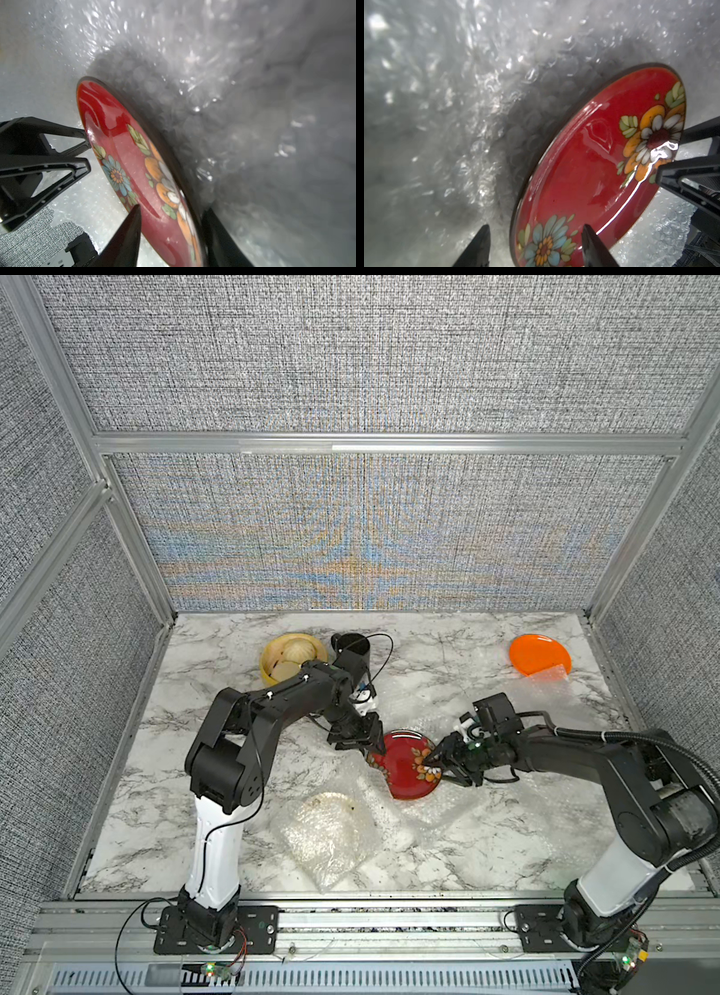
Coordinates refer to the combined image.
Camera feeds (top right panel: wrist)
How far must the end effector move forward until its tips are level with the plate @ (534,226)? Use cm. 1.2
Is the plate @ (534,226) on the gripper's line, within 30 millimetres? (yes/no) yes
